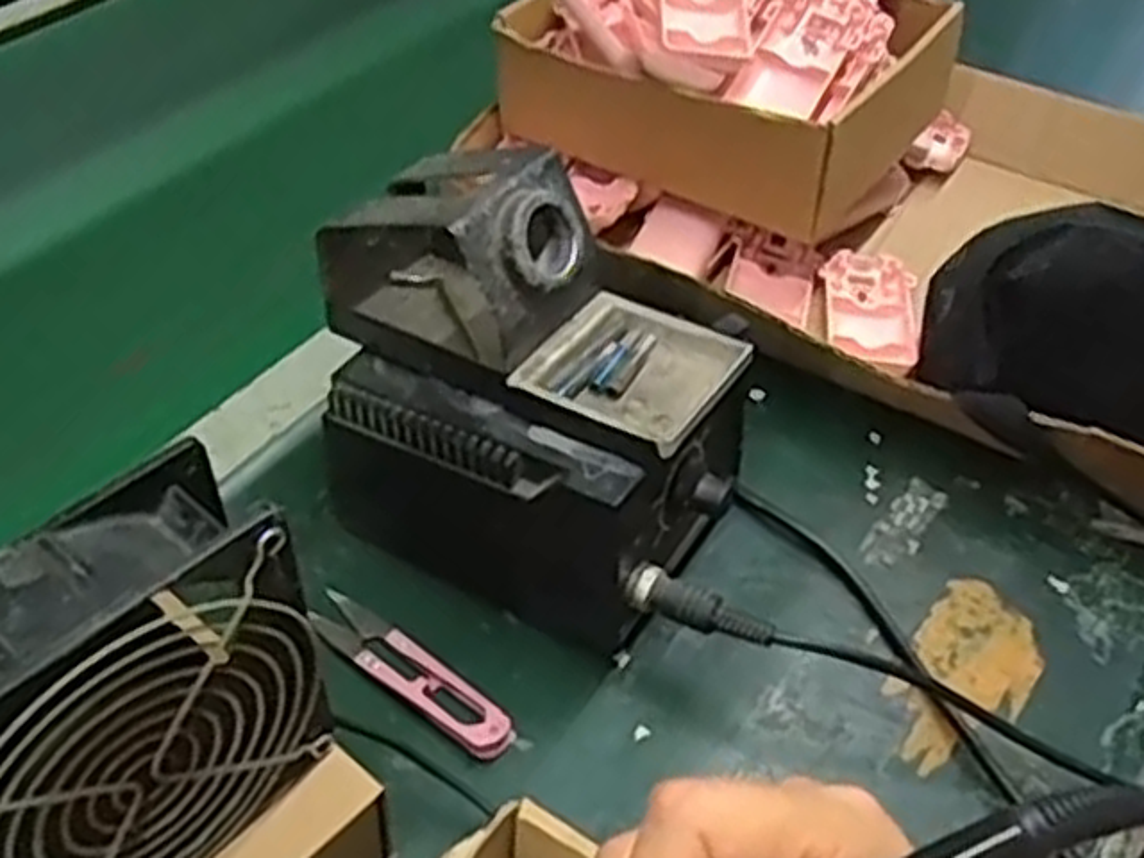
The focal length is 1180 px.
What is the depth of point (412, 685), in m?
0.466
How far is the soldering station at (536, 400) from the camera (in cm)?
48.3
